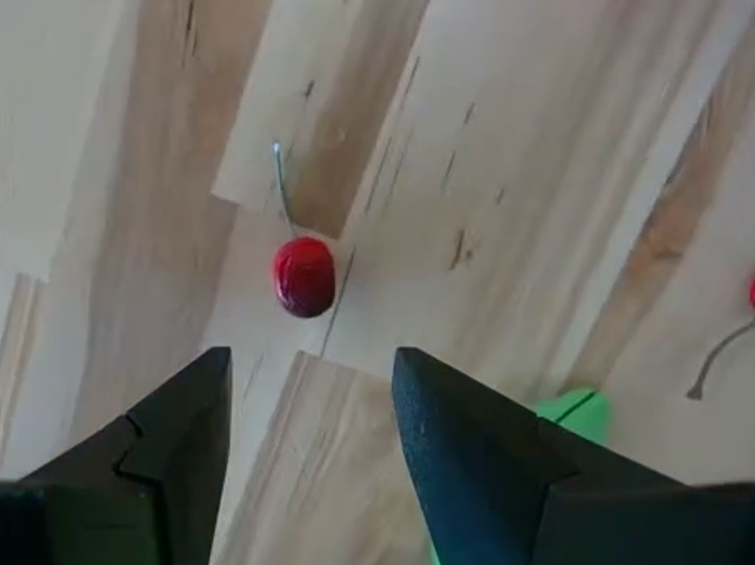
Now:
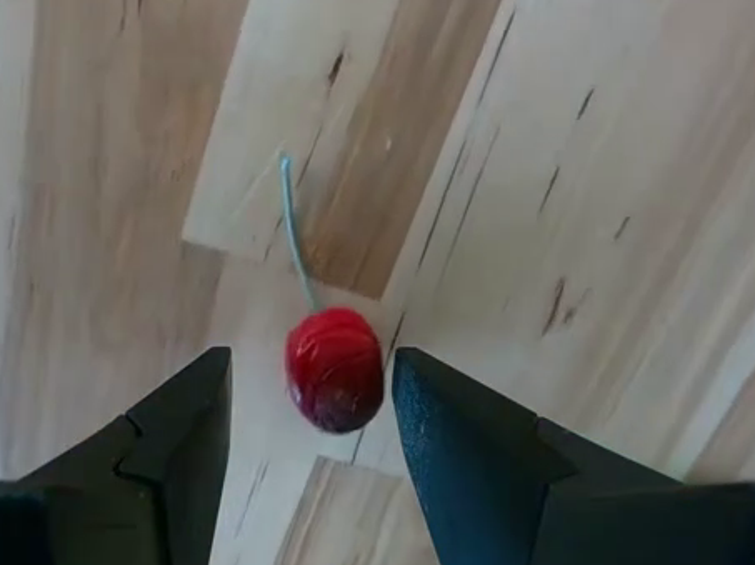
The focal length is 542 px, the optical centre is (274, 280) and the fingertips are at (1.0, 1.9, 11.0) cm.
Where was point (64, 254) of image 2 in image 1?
[139, 202]
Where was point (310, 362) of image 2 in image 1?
[290, 273]
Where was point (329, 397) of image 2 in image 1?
[299, 291]
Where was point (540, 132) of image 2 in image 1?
[440, 132]
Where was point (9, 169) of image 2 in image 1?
[110, 149]
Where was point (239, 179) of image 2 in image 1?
[248, 157]
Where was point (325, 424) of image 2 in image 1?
[297, 310]
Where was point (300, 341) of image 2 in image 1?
[283, 257]
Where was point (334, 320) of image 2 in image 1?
[307, 247]
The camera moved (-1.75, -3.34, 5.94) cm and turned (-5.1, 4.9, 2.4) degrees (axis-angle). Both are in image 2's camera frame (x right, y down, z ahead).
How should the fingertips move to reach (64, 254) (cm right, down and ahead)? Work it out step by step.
Match in image 1: (139, 202)
Lens distortion: small
Without the rotation = (139, 202) rotated by (5.1, -4.9, -2.4) degrees = (81, 156)
Shift in y = 156 - 254 = -98 px
Pixels from centre = 156 - 280 = -124 px
Depth = (focal length * move down - pixels from centre * move ahead) / shift = (542 * (-3.34) - (-124) * 5.94) / (-98) = (-1810.28 - (-736.56)) / (-98) = -1073.72 / (-98) = 11.0 cm
Right of the camera = (x - centre x) * depth / focal length = (64 - 274) * 11.0 / 542 = -4.3 cm
Down from the camera = (y - centre y) * depth / focal length = (254 - 280) * 11.0 / 542 = -0.5 cm
From the fingertips = (right, down, depth) - fingertips = (-4.3, -0.5, 11.0) - (1.0, 1.9, 11.0) = (-5.3, -2.4, 0.0) cm
Would closing now pinch that exact spot? no
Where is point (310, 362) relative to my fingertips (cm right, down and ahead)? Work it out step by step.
Match in image 1: (290, 273)
Lens distortion: small
Without the rotation = (290, 273) rotated by (5.1, -4.9, -2.4) degrees = (242, 225)
Shift in y = 225 - 362 = -137 px
Pixels from centre = 225 - 280 = -55 px
Depth = (focal length * move down - pixels from centre * move ahead) / shift = (542 * (-3.34) - (-55) * 5.94) / (-137) = (-1810.28 - (-326.7)) / (-137) = -1483.58 / (-137) = 10.8 cm
Right of the camera = (x - centre x) * depth / focal length = (310 - 274) * 10.8 / 542 = 0.7 cm
Down from the camera = (y - centre y) * depth / focal length = (362 - 280) * 10.8 / 542 = 1.6 cm
From the fingertips = (right, down, depth) - fingertips = (0.7, 1.6, 10.8) - (1.0, 1.9, 11.0) = (-0.3, -0.3, -0.2) cm
Would closing now pinch that exact spot? yes
